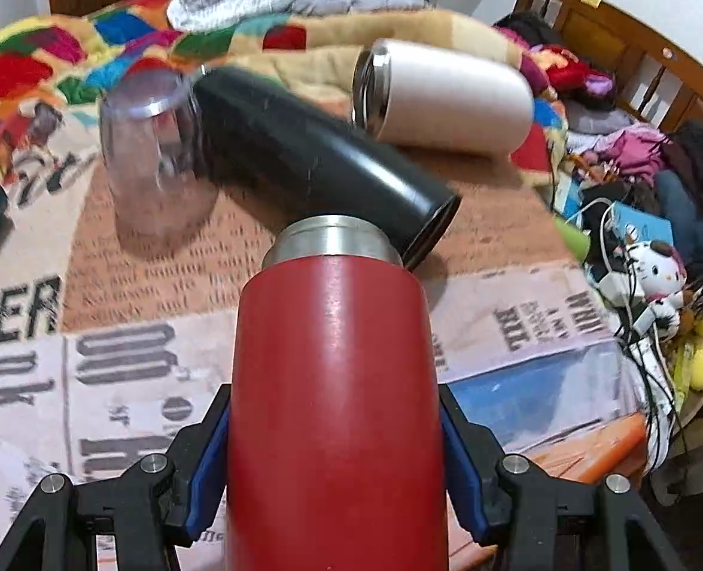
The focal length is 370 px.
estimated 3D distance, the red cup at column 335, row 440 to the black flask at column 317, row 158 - 15 cm.
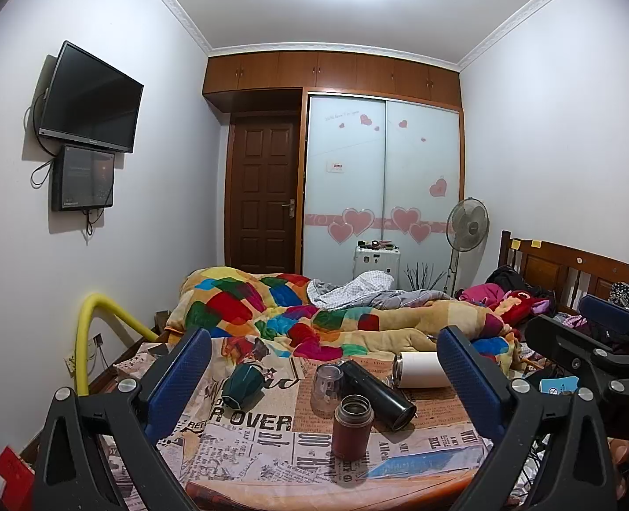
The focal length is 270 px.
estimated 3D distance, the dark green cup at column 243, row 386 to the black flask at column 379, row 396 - 26 cm.
